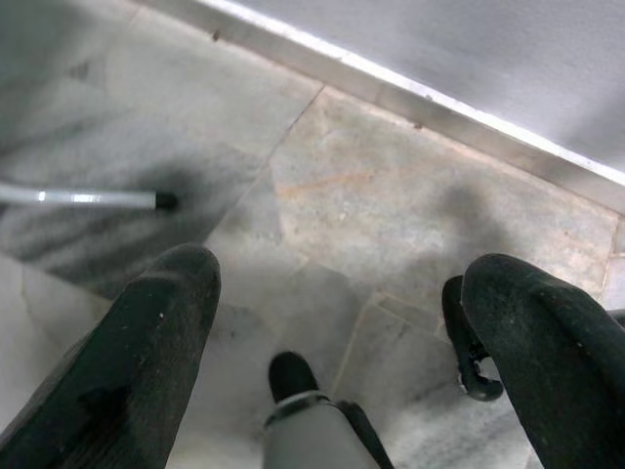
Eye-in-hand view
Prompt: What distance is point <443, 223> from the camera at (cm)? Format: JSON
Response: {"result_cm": 66.6}

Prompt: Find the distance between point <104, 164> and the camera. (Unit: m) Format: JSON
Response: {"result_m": 0.682}

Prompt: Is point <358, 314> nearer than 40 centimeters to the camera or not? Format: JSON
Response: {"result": false}

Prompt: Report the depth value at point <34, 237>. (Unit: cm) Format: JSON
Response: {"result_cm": 64.2}

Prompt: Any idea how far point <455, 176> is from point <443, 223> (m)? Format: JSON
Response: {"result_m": 0.085}

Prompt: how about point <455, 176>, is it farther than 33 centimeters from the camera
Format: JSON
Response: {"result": true}

